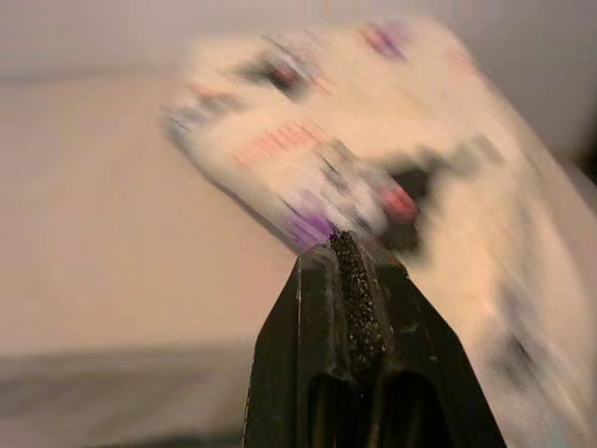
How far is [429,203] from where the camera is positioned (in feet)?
1.389

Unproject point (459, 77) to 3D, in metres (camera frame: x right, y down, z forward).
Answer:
(0.325, -0.291, 0.775)

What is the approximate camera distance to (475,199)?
1.314 feet

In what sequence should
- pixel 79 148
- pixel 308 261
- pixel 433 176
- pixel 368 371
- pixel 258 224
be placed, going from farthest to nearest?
pixel 79 148
pixel 258 224
pixel 433 176
pixel 308 261
pixel 368 371

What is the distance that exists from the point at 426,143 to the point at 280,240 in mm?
248

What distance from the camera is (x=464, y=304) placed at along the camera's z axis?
337 millimetres

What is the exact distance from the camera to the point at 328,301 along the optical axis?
0.234 ft

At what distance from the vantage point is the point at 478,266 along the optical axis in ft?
1.137

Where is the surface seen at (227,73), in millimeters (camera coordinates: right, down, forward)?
(-171, -348, 898)

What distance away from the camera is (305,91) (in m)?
0.810

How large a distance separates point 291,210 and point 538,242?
0.276 metres

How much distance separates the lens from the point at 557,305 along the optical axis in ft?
1.322

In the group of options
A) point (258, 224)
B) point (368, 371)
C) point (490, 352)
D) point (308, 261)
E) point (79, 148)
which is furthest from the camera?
point (79, 148)

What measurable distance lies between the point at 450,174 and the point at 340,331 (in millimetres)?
424

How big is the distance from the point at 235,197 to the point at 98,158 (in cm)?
38.4

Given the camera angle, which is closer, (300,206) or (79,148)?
(300,206)

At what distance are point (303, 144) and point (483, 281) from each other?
1.081 ft

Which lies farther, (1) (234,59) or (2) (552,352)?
(1) (234,59)

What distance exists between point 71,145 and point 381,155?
0.734 metres

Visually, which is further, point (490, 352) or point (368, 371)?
point (490, 352)

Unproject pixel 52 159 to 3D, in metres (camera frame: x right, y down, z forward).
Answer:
(-0.553, -0.138, 0.850)

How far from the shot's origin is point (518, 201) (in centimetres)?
38.4

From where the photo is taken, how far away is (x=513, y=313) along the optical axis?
0.327 metres
